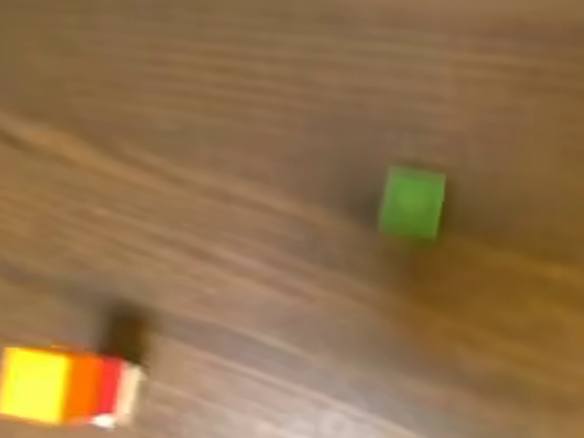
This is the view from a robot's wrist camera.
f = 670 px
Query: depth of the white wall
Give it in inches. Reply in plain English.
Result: I can't tell, because I don't see any white wall.
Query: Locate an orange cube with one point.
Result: (64, 387)
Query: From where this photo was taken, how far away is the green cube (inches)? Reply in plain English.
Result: From the look of it, the green cube is 13.1 inches from the camera.
